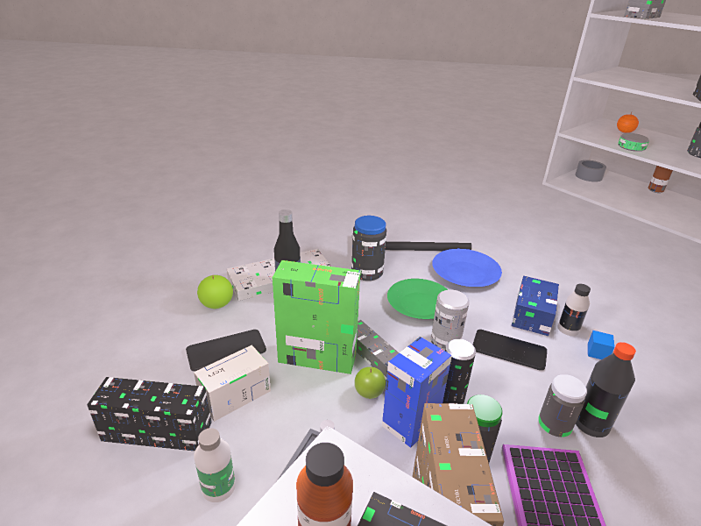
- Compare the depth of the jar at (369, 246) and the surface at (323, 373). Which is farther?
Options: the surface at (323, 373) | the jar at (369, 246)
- the jar at (369, 246)
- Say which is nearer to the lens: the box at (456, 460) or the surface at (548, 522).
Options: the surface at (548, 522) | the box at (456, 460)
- the box at (456, 460)
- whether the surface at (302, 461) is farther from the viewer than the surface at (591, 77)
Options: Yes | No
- No
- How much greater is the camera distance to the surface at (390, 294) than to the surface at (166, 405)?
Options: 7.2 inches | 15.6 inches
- 15.6 inches
